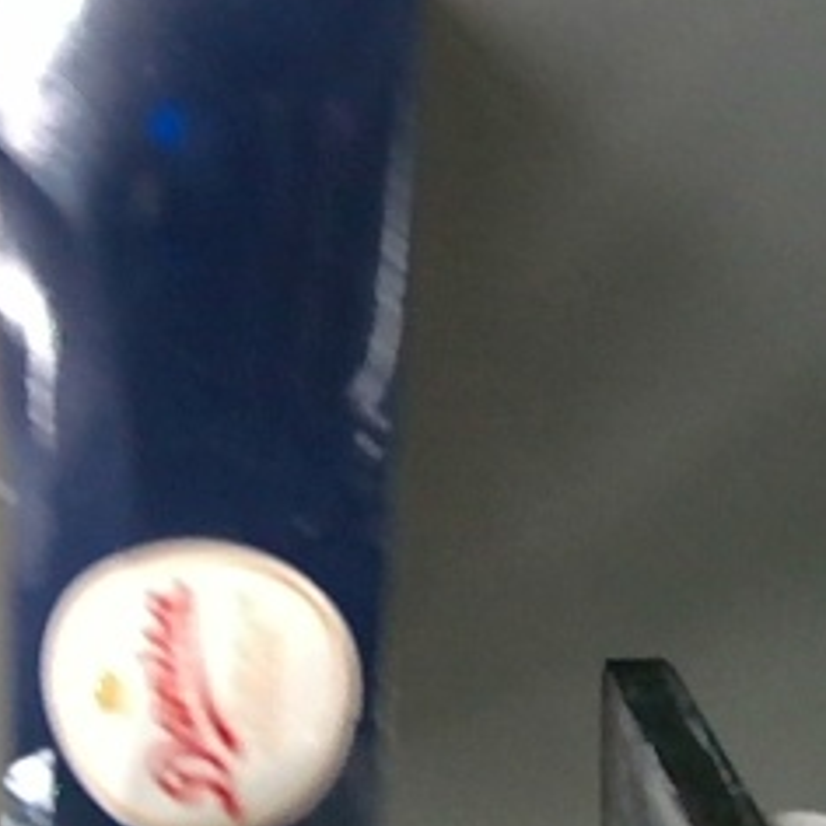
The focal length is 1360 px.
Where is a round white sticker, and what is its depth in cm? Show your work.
Location: (197, 687)
Edge pixels: (43, 694), (358, 694)
Size in pixels = 358 - 43 = 315 px
Actual size ≈ 3.4 cm
Depth = focal length × actual size / size in pixels = 1360 × 3.4 / 315 = 14.7 cm
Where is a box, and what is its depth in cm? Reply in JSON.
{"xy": [197, 418], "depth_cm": 14.6}
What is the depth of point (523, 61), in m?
0.249
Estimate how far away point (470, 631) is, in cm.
27.5
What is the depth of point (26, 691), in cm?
15.1
